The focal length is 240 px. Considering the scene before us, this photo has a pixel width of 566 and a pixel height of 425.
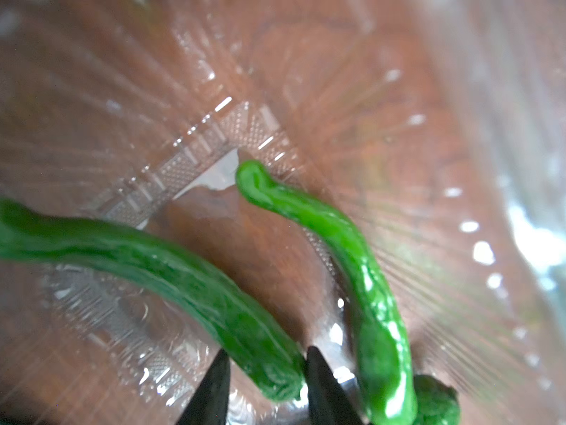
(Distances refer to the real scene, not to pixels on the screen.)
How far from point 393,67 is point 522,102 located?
0.04 metres

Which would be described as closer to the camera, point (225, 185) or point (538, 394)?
point (225, 185)

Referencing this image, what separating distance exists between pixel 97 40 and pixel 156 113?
2.6 cm

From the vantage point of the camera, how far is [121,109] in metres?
0.08

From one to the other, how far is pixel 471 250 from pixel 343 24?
3.39 inches

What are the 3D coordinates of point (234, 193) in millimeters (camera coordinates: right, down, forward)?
(-18, -6, 87)

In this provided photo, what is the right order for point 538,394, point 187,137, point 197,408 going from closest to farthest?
point 197,408 < point 187,137 < point 538,394

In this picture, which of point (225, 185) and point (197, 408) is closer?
point (197, 408)

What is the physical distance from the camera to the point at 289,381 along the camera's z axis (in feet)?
0.27

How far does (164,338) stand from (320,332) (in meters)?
0.07

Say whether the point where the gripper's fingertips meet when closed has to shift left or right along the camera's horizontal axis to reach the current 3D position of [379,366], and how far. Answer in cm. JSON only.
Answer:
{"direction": "right", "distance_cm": 3.7}

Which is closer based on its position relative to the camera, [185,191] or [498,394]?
[185,191]

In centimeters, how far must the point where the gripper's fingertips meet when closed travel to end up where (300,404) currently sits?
3.8

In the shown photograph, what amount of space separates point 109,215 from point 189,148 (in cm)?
4.2

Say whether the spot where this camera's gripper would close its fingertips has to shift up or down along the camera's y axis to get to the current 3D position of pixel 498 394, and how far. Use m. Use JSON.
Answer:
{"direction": "down", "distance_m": 0.023}

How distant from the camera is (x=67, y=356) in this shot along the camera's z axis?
4.21 inches

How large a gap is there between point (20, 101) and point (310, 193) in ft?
0.35

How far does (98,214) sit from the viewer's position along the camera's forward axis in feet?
0.29

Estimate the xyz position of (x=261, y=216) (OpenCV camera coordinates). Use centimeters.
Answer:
(-0.8, 0.2, 8.9)

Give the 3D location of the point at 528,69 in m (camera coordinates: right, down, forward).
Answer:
(0.074, -0.041, 0.077)

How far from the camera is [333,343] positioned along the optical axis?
0.10 meters

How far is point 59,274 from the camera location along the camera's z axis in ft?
0.31

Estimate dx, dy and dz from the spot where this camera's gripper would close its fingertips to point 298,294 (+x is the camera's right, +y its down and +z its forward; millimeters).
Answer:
(11, -21, 4)

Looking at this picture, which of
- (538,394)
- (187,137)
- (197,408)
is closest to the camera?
(197,408)

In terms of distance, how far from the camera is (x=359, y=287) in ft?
0.25

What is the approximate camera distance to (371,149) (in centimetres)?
8.4

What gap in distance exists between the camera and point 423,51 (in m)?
0.08
